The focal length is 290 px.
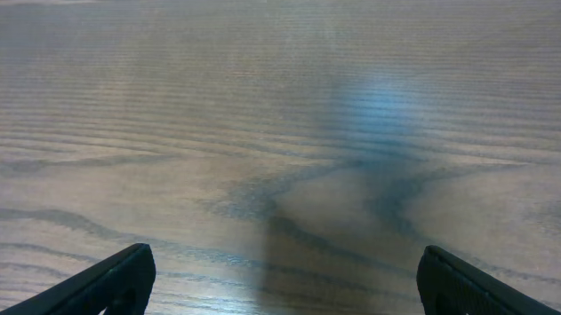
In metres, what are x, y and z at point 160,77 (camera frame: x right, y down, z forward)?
(-0.110, -0.073, 0.264)

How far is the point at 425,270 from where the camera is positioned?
0.090 metres

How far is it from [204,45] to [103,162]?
0.138 metres

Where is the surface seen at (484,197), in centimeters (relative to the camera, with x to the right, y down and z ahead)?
(13.7, 2.7, 19.0)

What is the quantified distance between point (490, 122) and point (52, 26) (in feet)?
1.411

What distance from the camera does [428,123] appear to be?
0.215m

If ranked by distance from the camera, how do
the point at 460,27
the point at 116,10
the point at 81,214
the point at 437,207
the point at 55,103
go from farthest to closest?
the point at 116,10 → the point at 55,103 → the point at 460,27 → the point at 81,214 → the point at 437,207

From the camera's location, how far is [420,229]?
18.8cm

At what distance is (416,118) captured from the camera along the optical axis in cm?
21.8

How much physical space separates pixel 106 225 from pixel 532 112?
1.076 ft

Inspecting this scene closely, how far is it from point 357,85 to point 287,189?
104 mm

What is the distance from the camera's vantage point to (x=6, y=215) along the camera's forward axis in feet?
0.750

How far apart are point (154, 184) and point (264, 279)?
0.111 meters

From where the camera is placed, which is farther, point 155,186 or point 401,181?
point 155,186

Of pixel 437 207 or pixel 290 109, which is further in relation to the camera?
pixel 290 109

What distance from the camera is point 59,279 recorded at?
20.4 cm

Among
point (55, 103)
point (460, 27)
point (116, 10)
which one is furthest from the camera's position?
point (116, 10)

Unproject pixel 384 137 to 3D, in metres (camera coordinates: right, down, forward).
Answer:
(0.078, -0.015, 0.215)

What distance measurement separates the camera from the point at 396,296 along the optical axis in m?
0.175

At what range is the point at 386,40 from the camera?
25.0 cm

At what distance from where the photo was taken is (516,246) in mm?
177

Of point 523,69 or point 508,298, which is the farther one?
point 523,69

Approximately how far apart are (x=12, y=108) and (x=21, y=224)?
0.396ft
